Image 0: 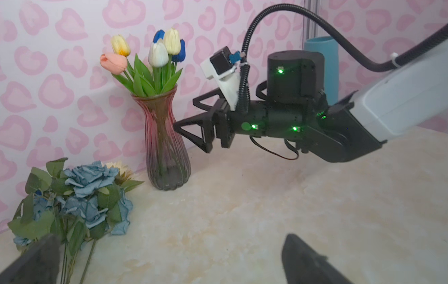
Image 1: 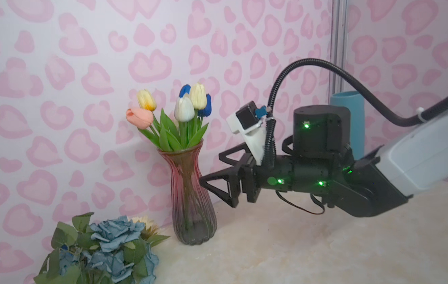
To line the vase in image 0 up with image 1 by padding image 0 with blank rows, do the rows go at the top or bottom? top
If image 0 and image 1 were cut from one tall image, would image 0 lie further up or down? down
